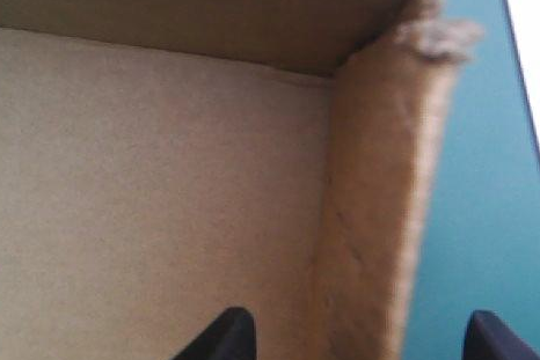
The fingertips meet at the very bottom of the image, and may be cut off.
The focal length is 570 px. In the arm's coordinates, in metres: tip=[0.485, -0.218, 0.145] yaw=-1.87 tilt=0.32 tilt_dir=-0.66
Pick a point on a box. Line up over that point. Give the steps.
Box: at (213, 119)
Spot straight below the gripper: (333, 283)
Offset right in the image ≈ -0.038 m
Offset up in the image ≈ 0.053 m
Image right, in the arm's axes = (cos(yaw), sin(yaw)) = (cos(-1.87), sin(-1.87)) = (-0.295, -0.956)
Image up, in the arm's axes = (-sin(yaw), cos(yaw)) = (0.956, -0.295)
Move = offset right * image right + offset up * image up = -0.038 * (-0.295, -0.956) + 0.053 * (0.956, -0.295) = (0.062, 0.021) m
Target = tip + move = (0.485, -0.218) + (0.062, 0.021) = (0.547, -0.197) m
Distance to move = sqrt(0.062^2 + 0.021^2) = 0.065 m
Lined up to begin with (within 0.02 m)? 0.065 >= 0.02, so no
